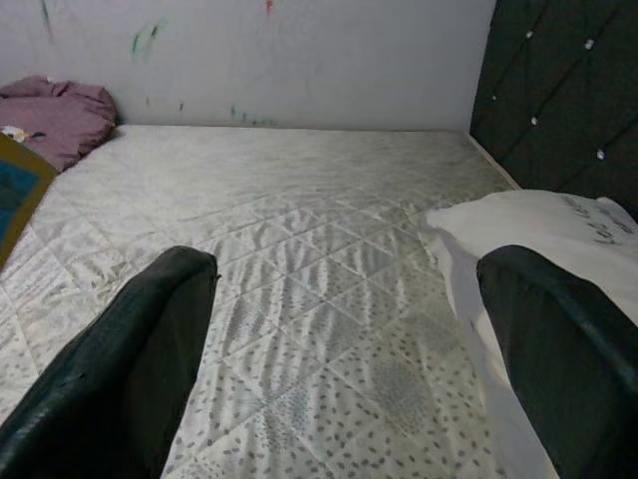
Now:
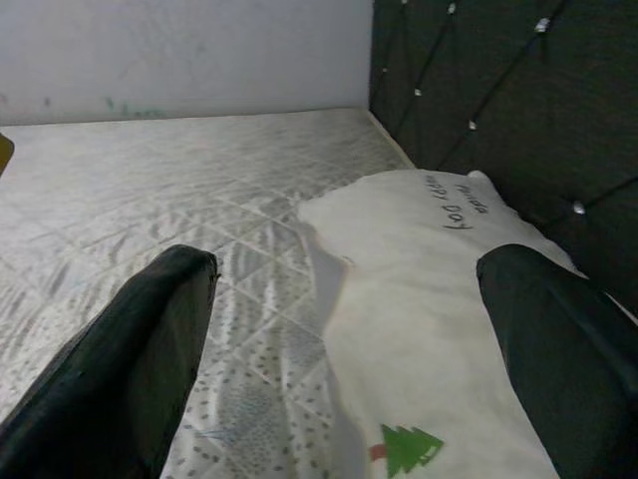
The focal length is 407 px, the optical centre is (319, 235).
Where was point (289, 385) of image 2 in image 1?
[429, 367]
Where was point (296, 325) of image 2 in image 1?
[428, 318]
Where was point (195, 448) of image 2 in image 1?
[358, 404]
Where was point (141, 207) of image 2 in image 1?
[271, 202]
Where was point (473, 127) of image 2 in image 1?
[601, 156]
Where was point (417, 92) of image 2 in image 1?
[534, 120]
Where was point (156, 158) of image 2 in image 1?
[277, 162]
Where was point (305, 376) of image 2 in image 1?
[443, 362]
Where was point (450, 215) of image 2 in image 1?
[598, 231]
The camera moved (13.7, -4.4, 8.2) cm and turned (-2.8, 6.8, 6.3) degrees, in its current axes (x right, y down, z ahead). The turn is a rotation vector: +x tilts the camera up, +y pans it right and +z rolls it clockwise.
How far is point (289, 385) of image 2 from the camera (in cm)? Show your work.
Same point in image 1: (429, 367)
Lens distortion: small
Without the rotation = (429, 367) rotated by (2.8, -6.8, -6.3) degrees = (390, 333)
Parallax in x = 390 - 289 = 101 px
Pixels from centre = 390 - 319 = 71 px
Depth = (focal length * move right - pixels from centre * move ahead) / parallax = (407 * 13.7 - 71 * 8.2) / 101 = (5575.9 - 582.2) / 101 = 4993.7 / 101 = 49.4 cm
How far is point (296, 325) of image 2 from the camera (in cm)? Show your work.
Same point in image 1: (428, 318)
Lens distortion: small
Without the rotation = (428, 318) rotated by (2.8, -6.8, -6.3) degrees = (384, 286)
Parallax in x = 384 - 296 = 88 px
Pixels from centre = 384 - 319 = 65 px
Depth = (focal length * move right - pixels from centre * move ahead) / parallax = (407 * 13.7 - 65 * 8.2) / 88 = (5575.9 - 533) / 88 = 5042.9 / 88 = 57.3 cm
